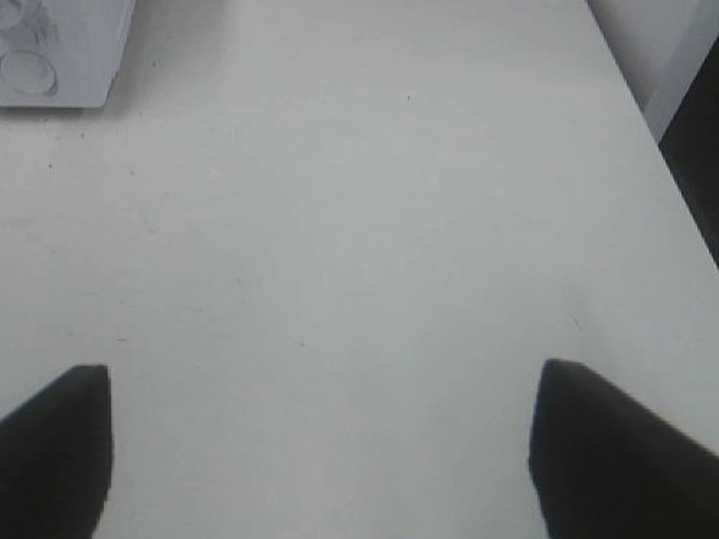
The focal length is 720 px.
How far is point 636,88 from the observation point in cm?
60.6

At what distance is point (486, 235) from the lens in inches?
18.25

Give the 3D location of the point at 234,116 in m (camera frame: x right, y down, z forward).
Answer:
(-0.092, -0.113, 0.521)

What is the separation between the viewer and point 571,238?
0.467m

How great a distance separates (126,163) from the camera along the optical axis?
48.4 cm

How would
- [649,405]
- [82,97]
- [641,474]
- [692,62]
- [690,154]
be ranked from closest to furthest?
[641,474] → [649,405] → [82,97] → [692,62] → [690,154]

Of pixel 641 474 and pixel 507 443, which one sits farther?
pixel 507 443

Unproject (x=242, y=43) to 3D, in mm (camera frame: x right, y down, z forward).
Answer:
(-95, -184, 576)

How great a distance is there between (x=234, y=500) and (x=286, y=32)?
39.1 centimetres

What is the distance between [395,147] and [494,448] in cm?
22.8

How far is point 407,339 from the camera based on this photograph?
1.345ft

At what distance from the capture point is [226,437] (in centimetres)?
36.8

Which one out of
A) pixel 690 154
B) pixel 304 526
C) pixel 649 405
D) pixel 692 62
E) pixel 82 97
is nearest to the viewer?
pixel 304 526

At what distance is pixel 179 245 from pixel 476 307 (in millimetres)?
184

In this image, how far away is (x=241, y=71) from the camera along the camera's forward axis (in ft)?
1.817

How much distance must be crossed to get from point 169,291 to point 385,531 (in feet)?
0.593

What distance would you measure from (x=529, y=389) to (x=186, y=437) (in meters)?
0.182

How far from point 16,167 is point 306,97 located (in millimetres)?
211

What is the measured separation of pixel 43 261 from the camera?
0.428 m

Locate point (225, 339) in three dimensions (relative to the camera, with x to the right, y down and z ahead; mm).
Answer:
(-75, 39, 403)

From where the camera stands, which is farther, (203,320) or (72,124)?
(72,124)

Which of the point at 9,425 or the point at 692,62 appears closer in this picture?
the point at 9,425

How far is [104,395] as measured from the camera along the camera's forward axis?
0.115 meters
